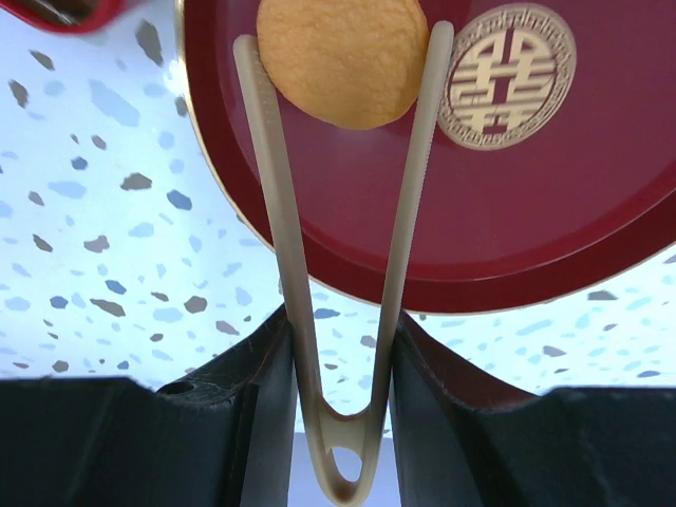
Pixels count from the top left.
Find which of the point at (x=10, y=279) and the point at (x=536, y=97) lies farther from the camera.
1. the point at (x=10, y=279) 2. the point at (x=536, y=97)
1.
depth of the point at (x=264, y=299)
1. 31.6 centimetres 2. 68.6 centimetres
1.
Quick one: how much further out is the point at (x=314, y=189) than the point at (x=233, y=35)?
1. 6.0 centimetres 2. 9.6 centimetres 3. 3.8 centimetres 4. 2.4 centimetres
1.
So how far away from us is the point at (x=517, y=325) in this picture?
1. 34.5 centimetres 2. 85.1 centimetres 3. 54.2 centimetres
1.
From the camera, how far is the point at (x=399, y=252)?
1. 11.0 centimetres 2. 18.7 centimetres
1.
